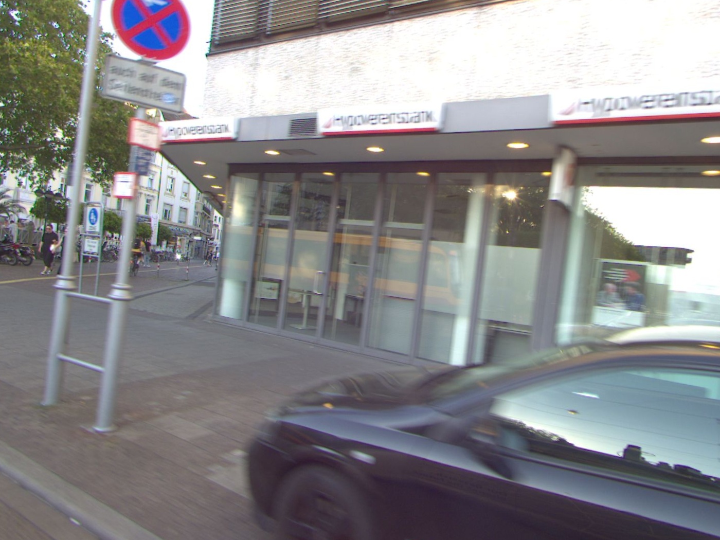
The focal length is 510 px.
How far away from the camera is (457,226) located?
46.6 ft

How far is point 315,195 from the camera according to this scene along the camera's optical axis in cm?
1258

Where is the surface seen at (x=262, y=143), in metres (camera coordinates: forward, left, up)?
(7.73, 1.44, 1.80)

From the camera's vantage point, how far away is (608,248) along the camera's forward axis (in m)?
8.33

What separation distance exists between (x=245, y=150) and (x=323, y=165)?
1.30 m

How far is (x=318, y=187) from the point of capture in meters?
11.4

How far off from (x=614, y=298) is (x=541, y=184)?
2315 millimetres

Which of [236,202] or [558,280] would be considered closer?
[558,280]

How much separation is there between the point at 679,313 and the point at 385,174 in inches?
180

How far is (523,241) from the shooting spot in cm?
1292

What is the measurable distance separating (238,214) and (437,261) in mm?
4568

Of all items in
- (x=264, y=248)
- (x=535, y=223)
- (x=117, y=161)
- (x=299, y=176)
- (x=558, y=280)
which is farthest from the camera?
(x=117, y=161)

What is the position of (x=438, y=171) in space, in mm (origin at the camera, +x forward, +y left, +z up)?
(7596, -1188, 1420)

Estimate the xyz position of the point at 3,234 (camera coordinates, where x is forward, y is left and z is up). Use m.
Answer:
(26.38, 17.54, 1.65)

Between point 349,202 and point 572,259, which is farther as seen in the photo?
point 349,202

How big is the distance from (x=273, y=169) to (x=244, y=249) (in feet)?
5.45

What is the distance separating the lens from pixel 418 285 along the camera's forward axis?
765 cm

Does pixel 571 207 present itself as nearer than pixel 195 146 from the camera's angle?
Yes

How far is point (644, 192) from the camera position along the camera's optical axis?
7.53 meters

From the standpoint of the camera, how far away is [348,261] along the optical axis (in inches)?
506

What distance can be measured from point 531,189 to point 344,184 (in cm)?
379

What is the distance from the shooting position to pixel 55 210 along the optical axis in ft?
112

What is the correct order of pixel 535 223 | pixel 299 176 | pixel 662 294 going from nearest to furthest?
1. pixel 662 294
2. pixel 299 176
3. pixel 535 223
